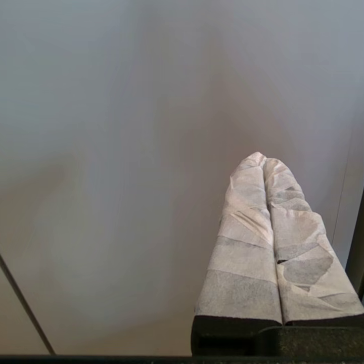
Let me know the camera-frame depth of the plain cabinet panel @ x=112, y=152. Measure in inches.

12 in

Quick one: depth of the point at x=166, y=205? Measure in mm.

360 mm

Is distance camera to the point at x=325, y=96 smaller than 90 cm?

Yes

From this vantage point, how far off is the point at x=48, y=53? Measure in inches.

10 in

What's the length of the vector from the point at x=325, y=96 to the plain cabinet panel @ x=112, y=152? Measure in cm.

28 cm

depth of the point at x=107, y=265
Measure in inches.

14 in

